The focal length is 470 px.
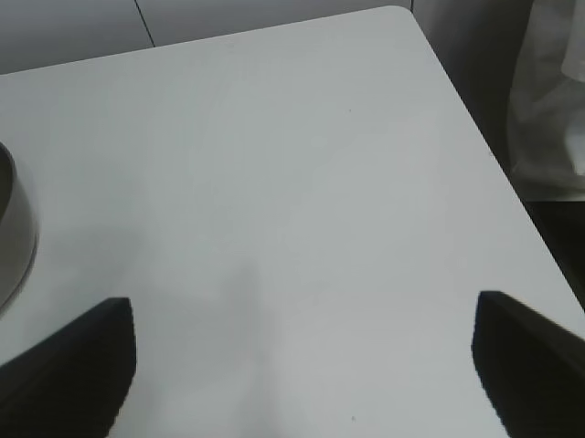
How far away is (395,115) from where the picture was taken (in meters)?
0.51

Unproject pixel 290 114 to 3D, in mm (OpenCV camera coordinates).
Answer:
(-6, -107, 528)

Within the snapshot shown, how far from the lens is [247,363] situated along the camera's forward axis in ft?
1.12

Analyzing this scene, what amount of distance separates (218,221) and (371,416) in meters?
0.21

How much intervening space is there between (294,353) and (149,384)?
106mm

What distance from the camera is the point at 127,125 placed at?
1.756 ft

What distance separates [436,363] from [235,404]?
0.14 metres

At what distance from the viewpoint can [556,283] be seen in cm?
36.9

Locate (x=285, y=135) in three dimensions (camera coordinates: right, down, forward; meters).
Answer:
(-0.011, -0.079, 0.505)

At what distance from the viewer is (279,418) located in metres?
0.32

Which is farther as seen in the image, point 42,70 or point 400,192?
point 42,70

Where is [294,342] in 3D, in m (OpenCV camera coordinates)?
(-0.001, 0.100, 0.350)

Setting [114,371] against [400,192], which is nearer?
[114,371]

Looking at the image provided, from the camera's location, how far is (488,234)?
1.321 feet

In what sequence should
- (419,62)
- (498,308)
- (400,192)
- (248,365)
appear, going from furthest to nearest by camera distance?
(419,62) → (400,192) → (248,365) → (498,308)

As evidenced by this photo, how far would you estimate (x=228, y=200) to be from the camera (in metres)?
0.45

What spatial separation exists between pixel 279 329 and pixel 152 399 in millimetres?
101

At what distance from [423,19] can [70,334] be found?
742mm

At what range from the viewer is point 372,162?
1.539ft

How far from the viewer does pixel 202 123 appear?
0.53 metres

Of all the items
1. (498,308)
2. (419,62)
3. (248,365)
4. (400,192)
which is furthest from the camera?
(419,62)

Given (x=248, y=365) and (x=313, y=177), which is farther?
(x=313, y=177)

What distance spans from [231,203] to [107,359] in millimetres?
343
